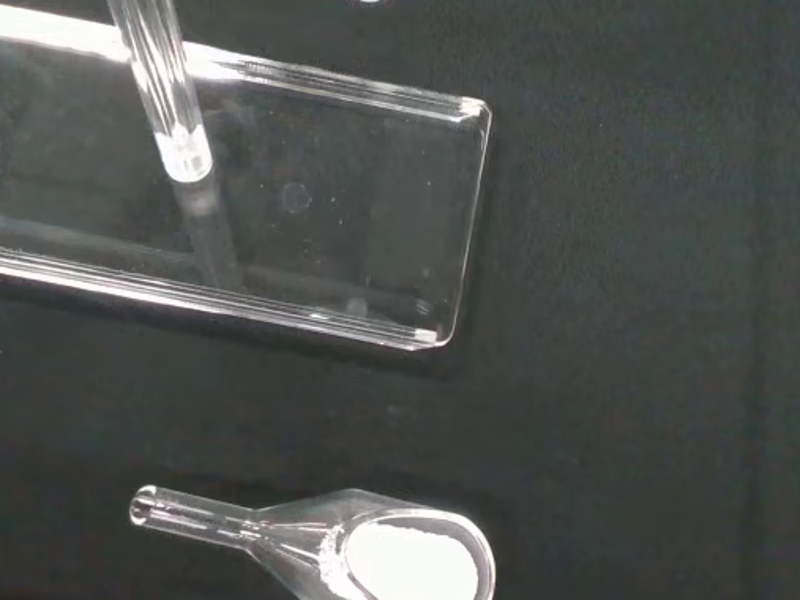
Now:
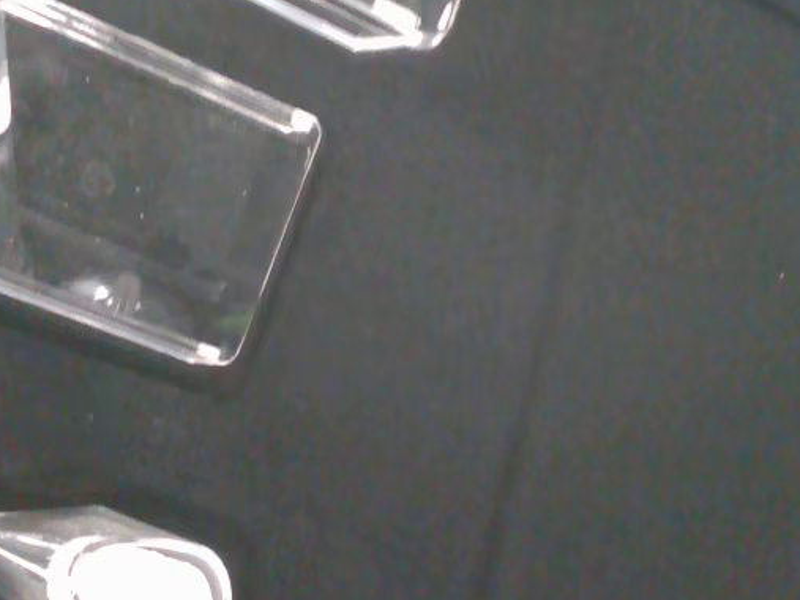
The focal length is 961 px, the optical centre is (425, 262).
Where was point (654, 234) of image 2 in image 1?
out of view
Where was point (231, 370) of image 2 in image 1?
[449, 349]
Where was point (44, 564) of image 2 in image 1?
[315, 549]
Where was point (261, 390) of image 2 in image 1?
[482, 365]
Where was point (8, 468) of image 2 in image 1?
[267, 469]
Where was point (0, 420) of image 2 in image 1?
[253, 428]
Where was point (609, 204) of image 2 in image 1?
out of view
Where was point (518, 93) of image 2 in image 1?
[681, 34]
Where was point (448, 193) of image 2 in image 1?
[629, 145]
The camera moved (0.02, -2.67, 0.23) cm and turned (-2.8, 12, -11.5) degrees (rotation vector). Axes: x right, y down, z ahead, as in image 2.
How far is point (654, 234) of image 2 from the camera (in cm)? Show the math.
Match in image 1: out of view, so can't triangulate
Depth ≈ 39.0 cm
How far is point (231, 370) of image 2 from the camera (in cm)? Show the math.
Match in image 1: (449, 349)
Lens distortion: small
Corrected for the turn = (449, 349) rotated by (2.8, -12, 11.5) degrees = (234, 286)
Shift in y = 286 − 370 = -84 px
Pixels from centre = 286 − 262 = 24 px
Depth = (focal length × move down − pixels from centre × move ahead) / shift = (961 × (-2.67) − 24 × 0.23) / (-84) = (-2565.87 − 5.52) / (-84) = -2571.39 / (-84) = 30.6 cm
